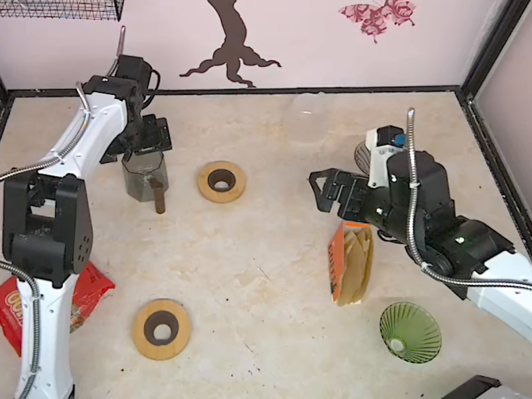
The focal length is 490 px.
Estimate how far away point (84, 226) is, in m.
0.600
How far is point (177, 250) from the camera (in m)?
0.959
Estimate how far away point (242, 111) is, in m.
1.198
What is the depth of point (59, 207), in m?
0.568
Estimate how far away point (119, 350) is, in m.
0.846
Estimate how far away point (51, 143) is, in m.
1.136
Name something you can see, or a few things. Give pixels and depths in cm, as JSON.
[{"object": "translucent plastic cup", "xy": [308, 116], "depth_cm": 115.3}]
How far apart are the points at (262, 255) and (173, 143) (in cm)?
33.5
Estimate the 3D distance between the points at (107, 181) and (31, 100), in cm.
36.4
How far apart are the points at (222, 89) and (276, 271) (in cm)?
50.1
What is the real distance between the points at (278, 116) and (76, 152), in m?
0.656
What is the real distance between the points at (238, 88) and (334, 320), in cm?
60.5
